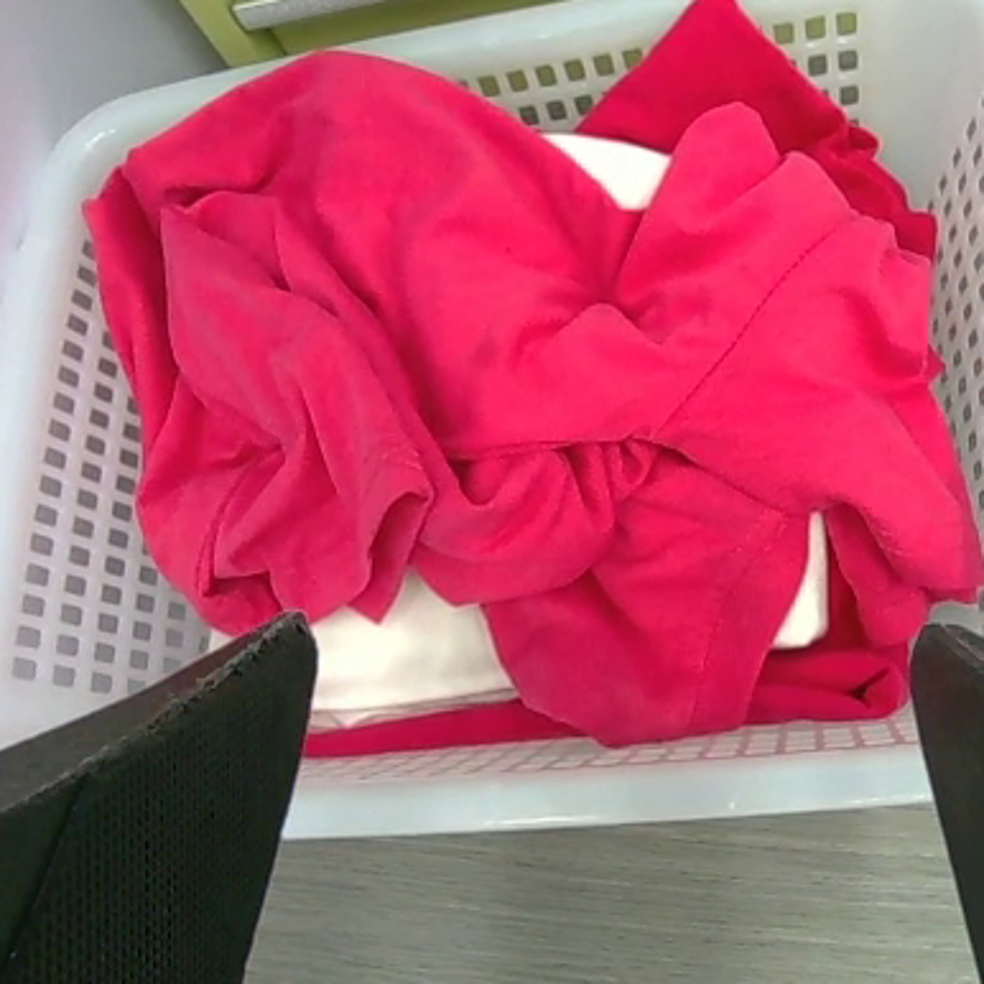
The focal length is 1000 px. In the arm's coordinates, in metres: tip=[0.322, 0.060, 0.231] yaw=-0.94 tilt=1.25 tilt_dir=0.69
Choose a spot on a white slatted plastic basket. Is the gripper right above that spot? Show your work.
White slatted plastic basket: at (62, 618)
Spot straight below the gripper: (715, 750)
Gap right in the image ≈ -0.220 m
Gap up in the image ≈ 0.054 m
Image right, in the arm's axes = (cos(yaw), sin(yaw)) = (cos(-0.94), sin(-0.94)) = (0.590, -0.808)
Image up, in the arm's axes = (-sin(yaw), cos(yaw)) = (0.808, 0.590)
Move = gap right × image right + gap up × image up = -0.220 × (0.590, -0.808) + 0.054 × (0.808, 0.590) = (-0.086, 0.210) m
Goal = tip + move = (0.322, 0.060) + (-0.086, 0.210) = (0.236, 0.270) m
Distance to move = √((-0.086)² + 0.210²) = 0.227 m
Lined up (within 0.02 m)? 0.227 ≥ 0.02, so no
